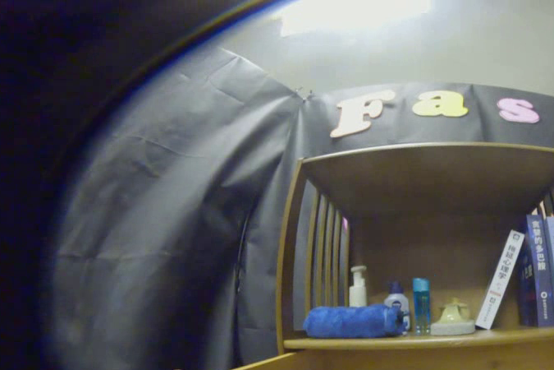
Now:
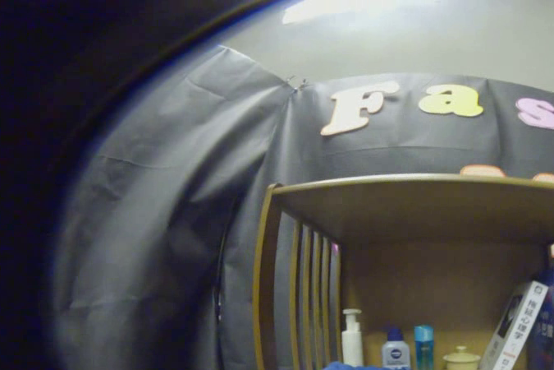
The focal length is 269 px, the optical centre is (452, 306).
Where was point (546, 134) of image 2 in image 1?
[525, 127]
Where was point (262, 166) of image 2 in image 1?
[280, 164]
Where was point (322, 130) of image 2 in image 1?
[331, 133]
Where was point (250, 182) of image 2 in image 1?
[270, 176]
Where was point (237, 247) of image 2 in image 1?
[258, 228]
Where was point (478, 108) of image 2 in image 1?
[464, 110]
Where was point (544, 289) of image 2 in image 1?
[521, 236]
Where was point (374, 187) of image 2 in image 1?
[377, 155]
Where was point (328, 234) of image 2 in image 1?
[340, 208]
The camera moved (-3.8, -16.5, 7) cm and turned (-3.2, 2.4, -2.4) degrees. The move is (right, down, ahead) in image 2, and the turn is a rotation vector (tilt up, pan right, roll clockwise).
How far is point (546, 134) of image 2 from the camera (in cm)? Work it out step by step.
In image 1: (525, 127)
Lens distortion: too large to triangulate
Depth ≈ 70.9 cm
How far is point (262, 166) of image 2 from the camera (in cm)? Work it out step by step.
In image 1: (280, 164)
Lens distortion: too large to triangulate
Depth ≈ 56.8 cm
